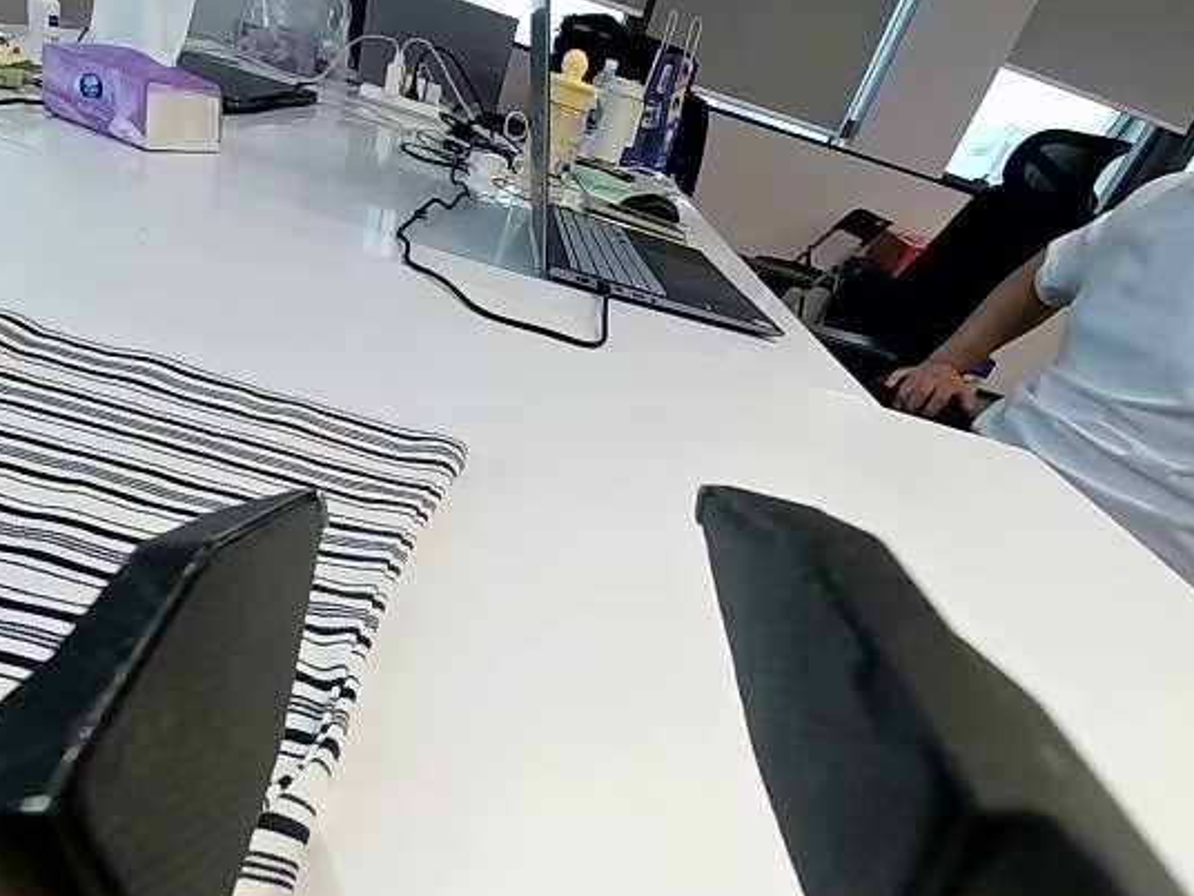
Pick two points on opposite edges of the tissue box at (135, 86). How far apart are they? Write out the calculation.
Actual size ~ 7.3 cm
Endpoints: (117, 136), (147, 57)
Apparent size = sqrt((147 - 117)**2 + (136 - 57)**2) = 85 px
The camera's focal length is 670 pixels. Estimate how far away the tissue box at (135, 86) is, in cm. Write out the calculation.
Depth = focal length * actual size / apparent size = 670 * 7.3 / 85 = 57.5 cm
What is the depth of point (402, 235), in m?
0.582
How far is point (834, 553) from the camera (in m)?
0.070
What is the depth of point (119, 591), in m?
0.065
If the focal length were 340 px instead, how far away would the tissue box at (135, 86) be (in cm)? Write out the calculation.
Depth = focal length * actual size / apparent size = 340 * 7.3 / 85 = 29.2 cm
